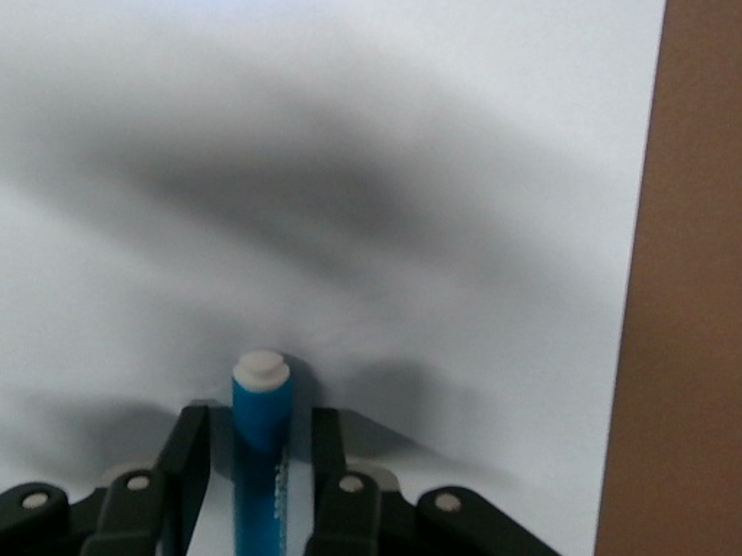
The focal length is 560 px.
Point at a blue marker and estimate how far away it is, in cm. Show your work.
Location: (263, 385)
Edge pixels: (235, 467), (286, 467)
Apparent span = 286 - 235 = 51 px
Real span ≈ 1.4 cm
Depth = focal length * real span / apparent span = 560 * 1.4 / 51 = 15.4 cm
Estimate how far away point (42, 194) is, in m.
0.146
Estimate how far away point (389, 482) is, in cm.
16.1
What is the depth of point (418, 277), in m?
0.150
